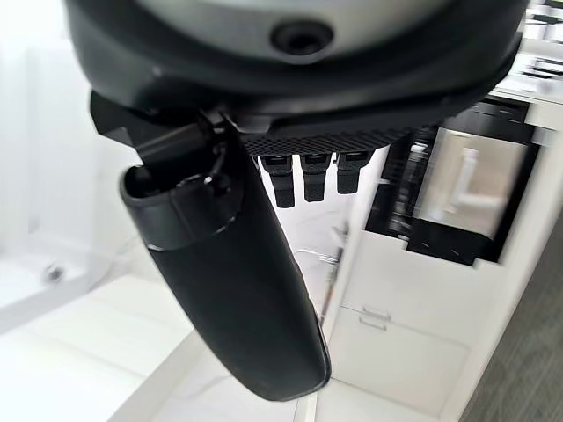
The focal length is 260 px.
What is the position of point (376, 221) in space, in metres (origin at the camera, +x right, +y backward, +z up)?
(0.421, -1.163, -0.007)

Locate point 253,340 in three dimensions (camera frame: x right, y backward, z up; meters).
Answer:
(-0.007, -0.073, -0.033)

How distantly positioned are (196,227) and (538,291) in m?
1.48

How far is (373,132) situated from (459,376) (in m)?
1.64

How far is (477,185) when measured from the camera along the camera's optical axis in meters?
0.86

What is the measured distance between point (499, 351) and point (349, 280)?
0.71 metres

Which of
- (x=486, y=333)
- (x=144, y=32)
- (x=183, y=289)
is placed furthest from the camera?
(x=486, y=333)

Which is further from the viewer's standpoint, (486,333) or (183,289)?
(486,333)

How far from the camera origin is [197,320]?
70 millimetres

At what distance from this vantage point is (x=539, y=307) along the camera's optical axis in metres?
1.03

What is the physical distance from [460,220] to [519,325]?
636 millimetres

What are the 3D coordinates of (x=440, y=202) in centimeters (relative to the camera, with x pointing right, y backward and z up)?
(53.4, -88.5, 5.6)

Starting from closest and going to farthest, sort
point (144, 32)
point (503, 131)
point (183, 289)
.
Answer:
point (144, 32)
point (183, 289)
point (503, 131)

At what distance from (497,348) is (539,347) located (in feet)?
0.74

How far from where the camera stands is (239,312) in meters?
0.07

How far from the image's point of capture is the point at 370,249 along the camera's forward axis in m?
1.24

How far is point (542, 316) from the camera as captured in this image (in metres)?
1.00

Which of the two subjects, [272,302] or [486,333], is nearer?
[272,302]

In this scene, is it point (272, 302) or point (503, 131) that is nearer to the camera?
point (272, 302)

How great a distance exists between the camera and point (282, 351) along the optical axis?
0.08m

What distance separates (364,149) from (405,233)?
3.546 feet

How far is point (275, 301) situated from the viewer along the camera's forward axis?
0.227 ft

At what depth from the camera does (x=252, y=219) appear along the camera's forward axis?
62 millimetres
